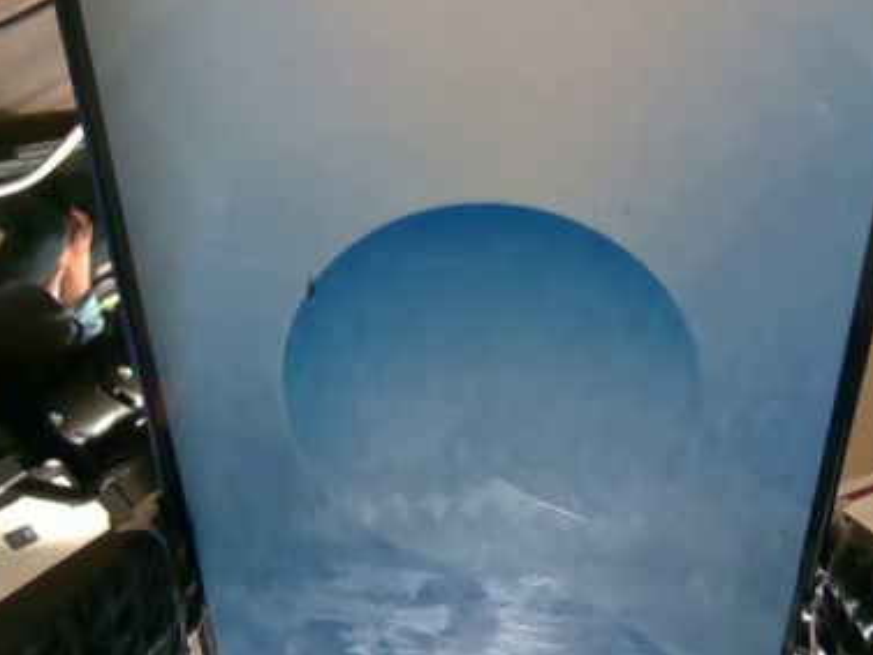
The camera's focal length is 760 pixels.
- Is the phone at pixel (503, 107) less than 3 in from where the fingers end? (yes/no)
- Yes
